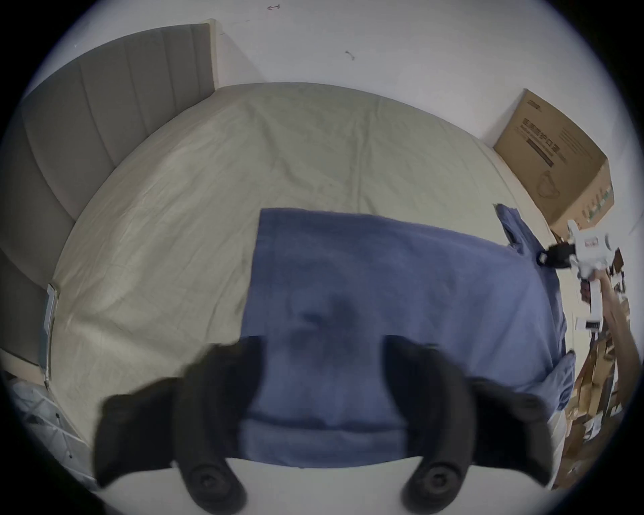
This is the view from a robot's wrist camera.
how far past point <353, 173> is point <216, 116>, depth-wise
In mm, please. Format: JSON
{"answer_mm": 86}
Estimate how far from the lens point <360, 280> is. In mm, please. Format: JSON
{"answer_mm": 175}
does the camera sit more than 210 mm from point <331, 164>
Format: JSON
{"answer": true}
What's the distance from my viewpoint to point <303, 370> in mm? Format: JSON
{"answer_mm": 129}
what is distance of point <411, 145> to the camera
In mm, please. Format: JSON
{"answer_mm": 350}
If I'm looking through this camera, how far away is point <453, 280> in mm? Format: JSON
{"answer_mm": 191}
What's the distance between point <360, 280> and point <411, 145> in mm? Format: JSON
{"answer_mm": 366}
